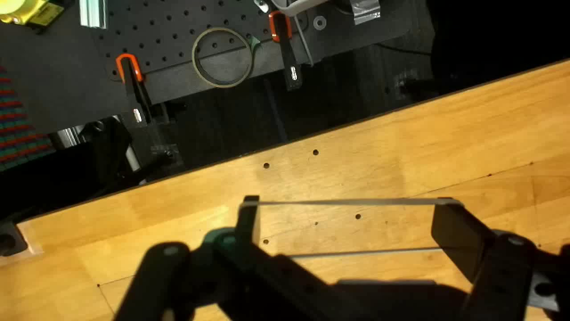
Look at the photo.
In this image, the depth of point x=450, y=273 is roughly 22.8 inches.
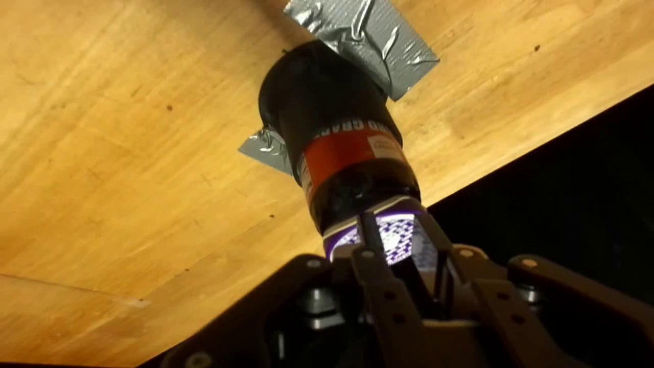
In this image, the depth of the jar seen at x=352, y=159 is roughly 8.6 inches.
